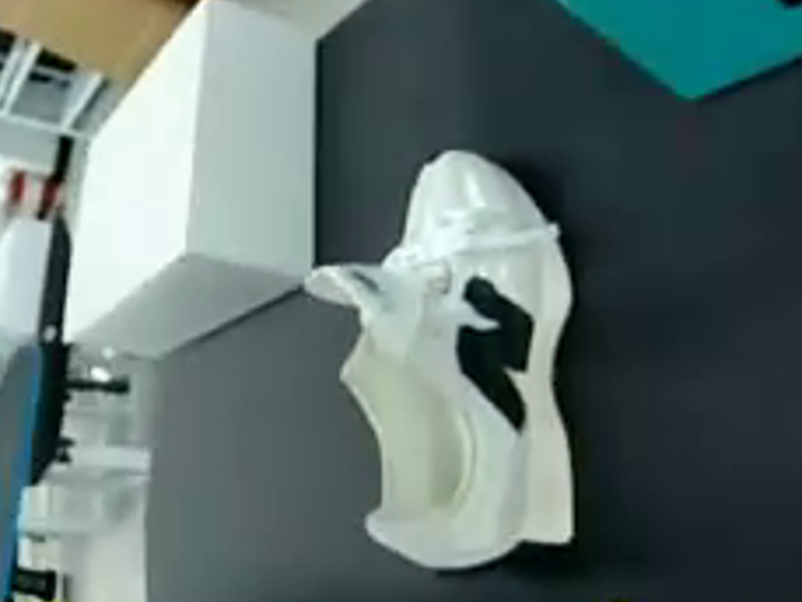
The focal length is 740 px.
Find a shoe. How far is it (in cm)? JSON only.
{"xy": [467, 302], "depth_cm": 44.9}
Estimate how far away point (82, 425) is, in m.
2.712
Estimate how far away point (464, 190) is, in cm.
48.7
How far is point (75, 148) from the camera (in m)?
4.784
